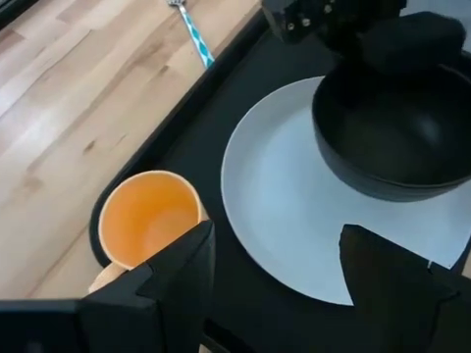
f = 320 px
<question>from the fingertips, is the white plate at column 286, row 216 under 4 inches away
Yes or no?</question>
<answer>No</answer>
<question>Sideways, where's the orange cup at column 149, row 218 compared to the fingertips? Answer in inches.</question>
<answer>Left: 4.6 inches</answer>
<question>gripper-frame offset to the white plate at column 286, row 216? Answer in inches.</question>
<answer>Right: 1.2 inches, then down: 4.2 inches, then forward: 9.0 inches</answer>
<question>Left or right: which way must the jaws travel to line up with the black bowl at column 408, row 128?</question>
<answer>Right</answer>
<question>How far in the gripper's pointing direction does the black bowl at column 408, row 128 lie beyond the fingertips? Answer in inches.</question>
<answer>8.6 inches</answer>
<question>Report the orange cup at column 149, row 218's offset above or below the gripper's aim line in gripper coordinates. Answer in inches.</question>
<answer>Down: 3.9 inches</answer>
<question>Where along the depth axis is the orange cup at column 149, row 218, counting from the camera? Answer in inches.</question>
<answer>13.4 inches</answer>
